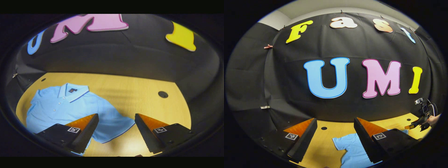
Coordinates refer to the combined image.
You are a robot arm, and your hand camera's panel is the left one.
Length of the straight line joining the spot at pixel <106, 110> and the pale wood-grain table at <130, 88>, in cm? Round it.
That's roughly 15 centimeters.
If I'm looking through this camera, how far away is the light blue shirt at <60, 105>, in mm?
It's roughly 224 millimeters from the lens.
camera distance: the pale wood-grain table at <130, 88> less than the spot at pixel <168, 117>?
No.
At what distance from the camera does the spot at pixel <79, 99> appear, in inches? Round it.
Its depth is about 10 inches.
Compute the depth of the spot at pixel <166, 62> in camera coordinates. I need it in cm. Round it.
Estimated at 26 centimeters.
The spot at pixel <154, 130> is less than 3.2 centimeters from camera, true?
No.
